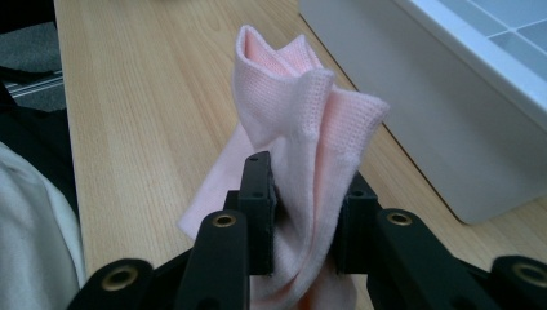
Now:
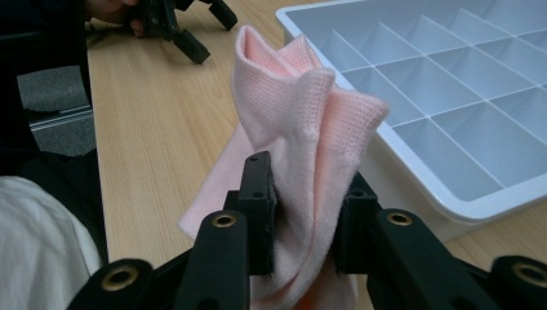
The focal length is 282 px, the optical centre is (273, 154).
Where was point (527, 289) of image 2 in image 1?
on the gripper
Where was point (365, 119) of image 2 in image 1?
moved
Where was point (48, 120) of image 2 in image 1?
[43, 82]
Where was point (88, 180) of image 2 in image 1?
[68, 137]
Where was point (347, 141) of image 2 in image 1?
moved
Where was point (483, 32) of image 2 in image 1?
out of view
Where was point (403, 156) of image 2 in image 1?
[507, 74]
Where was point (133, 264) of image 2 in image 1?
on the gripper
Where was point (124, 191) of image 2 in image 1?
[100, 147]
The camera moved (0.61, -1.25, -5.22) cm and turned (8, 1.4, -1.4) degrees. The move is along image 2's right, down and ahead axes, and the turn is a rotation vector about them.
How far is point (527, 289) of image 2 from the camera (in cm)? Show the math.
Match in image 1: it moves with the camera, so can't triangulate
Depth by eye ≈ 5.1 cm
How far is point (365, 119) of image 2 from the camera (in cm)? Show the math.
Match in image 1: it moved, so can't triangulate
Depth by eye ≈ 6.8 cm
